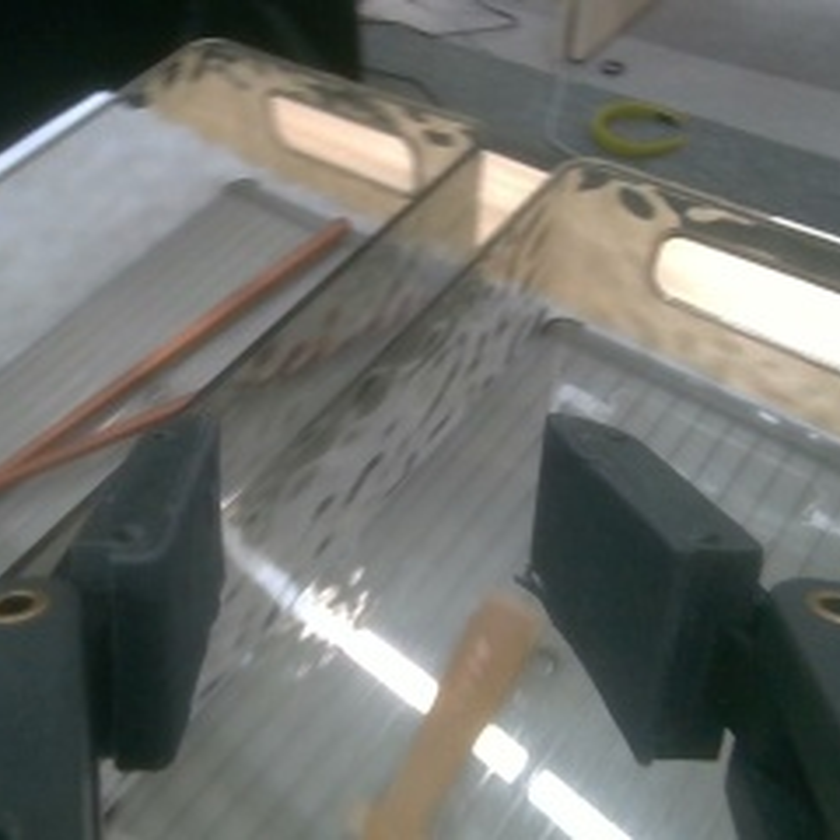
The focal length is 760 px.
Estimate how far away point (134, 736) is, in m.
0.072
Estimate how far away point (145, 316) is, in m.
0.349
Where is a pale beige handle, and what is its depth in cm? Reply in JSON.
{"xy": [505, 624], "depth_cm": 23.3}
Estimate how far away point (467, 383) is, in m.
0.286
